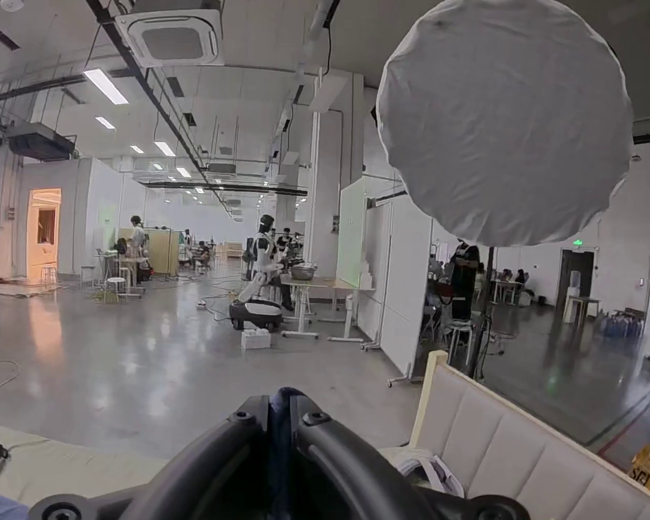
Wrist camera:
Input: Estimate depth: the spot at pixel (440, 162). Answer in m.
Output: About 0.832 metres from the camera.
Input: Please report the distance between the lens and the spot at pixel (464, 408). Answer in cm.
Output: Estimated at 74.8 centimetres.
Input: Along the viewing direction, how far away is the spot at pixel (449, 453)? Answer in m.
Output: I'd estimate 0.753 metres.
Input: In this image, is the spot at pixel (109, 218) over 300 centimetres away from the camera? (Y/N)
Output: Y
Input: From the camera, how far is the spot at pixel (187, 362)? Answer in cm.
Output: The spot at pixel (187, 362) sits about 256.4 centimetres away.
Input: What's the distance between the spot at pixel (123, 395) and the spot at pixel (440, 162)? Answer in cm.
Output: I'd say 246.3 centimetres.
